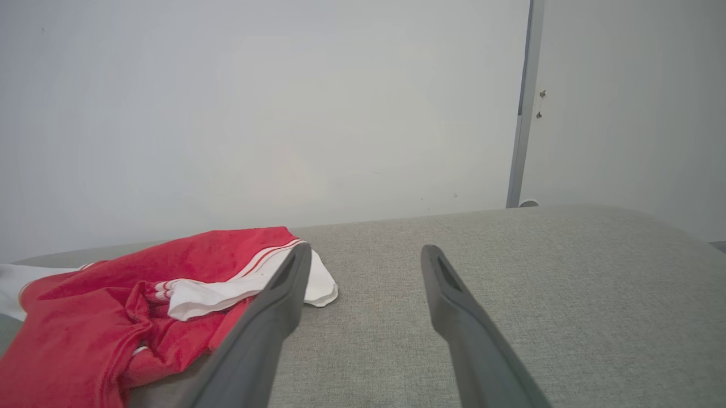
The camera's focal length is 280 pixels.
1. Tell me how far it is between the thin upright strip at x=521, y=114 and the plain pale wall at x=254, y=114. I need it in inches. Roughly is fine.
18 in
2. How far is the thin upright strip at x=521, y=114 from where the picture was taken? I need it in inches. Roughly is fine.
19 in
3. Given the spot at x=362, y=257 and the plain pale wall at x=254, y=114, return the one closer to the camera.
the spot at x=362, y=257
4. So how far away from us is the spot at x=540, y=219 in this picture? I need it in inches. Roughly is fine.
13 in
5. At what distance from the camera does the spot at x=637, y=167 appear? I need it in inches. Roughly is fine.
21 in
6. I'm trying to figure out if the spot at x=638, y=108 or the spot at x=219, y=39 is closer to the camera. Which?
the spot at x=219, y=39
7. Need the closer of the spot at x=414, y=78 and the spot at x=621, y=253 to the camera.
the spot at x=621, y=253
